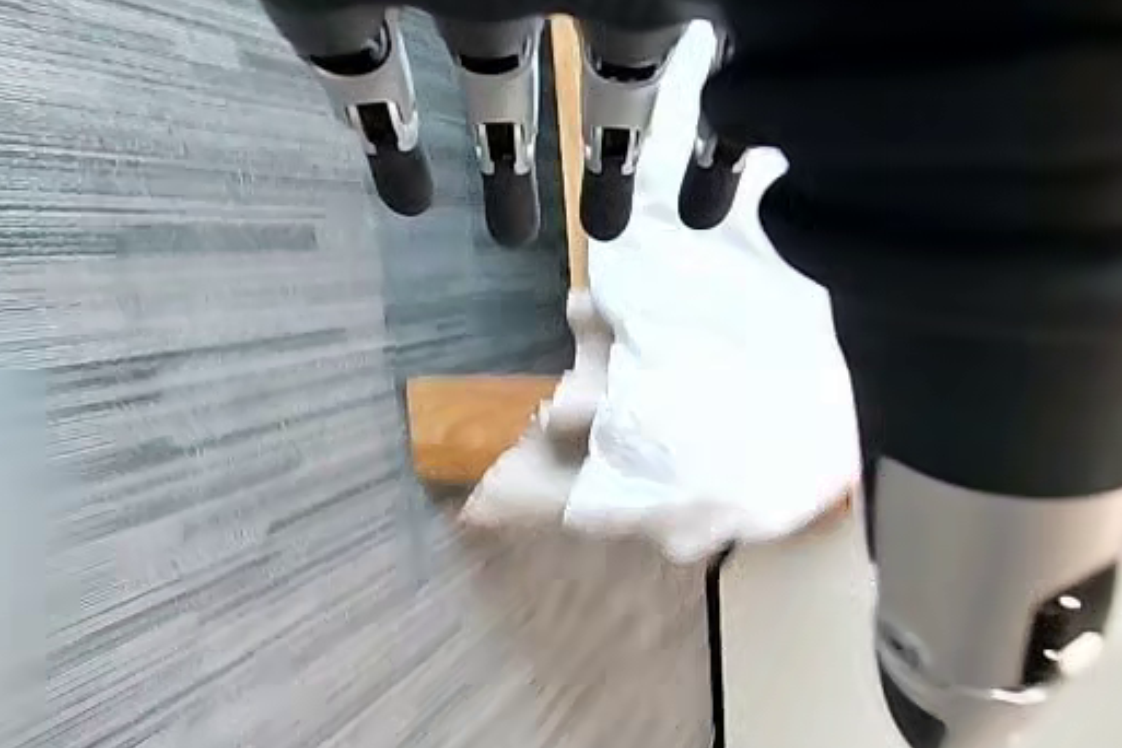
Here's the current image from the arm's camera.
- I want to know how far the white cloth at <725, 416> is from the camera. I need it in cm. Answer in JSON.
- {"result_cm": 65.2}
